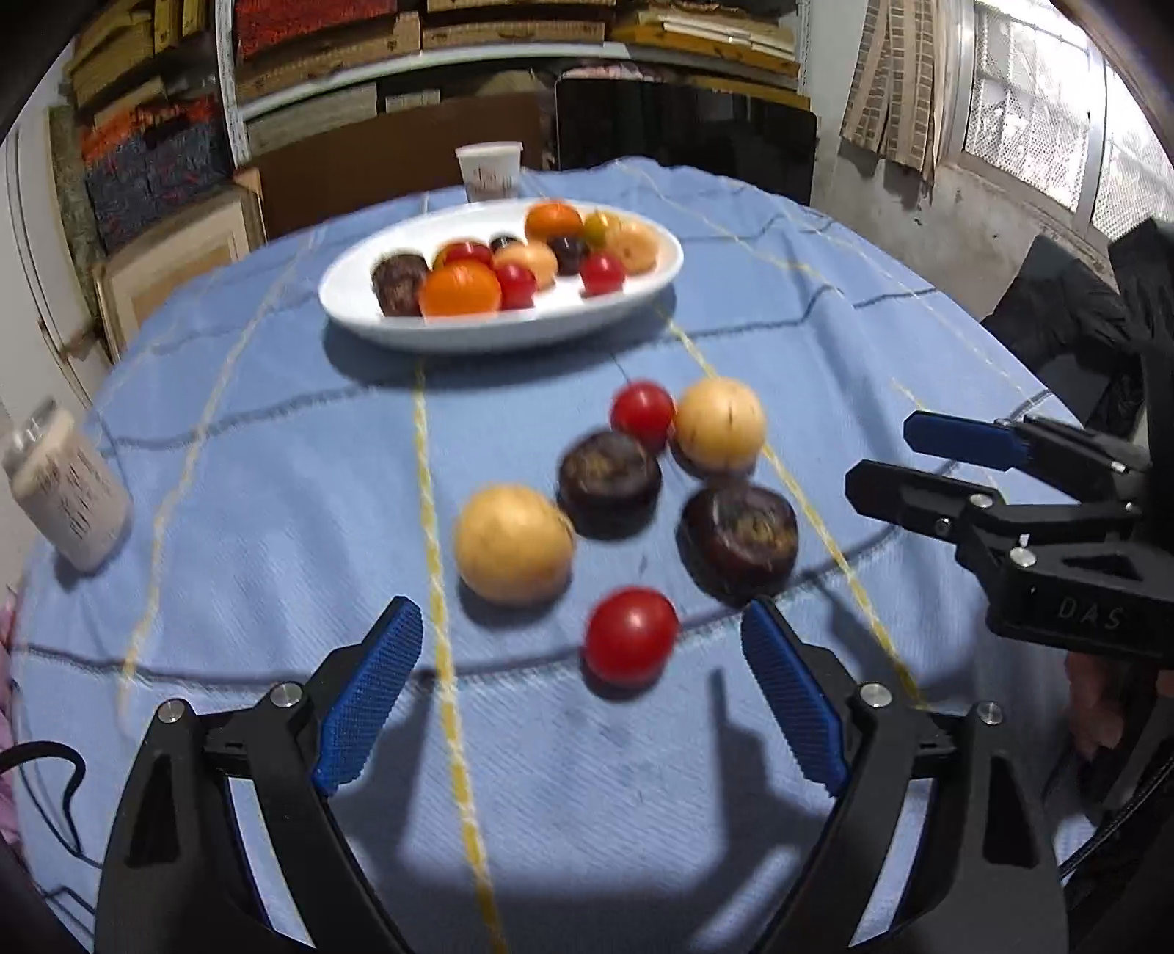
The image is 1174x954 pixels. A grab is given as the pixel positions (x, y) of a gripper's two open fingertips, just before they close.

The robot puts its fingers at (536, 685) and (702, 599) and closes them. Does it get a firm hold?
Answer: Yes

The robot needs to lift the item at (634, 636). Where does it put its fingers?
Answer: [[608, 752], [643, 555]]

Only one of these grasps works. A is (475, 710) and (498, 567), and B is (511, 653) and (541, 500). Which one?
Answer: B

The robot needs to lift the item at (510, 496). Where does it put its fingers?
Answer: [[434, 585], [606, 549]]

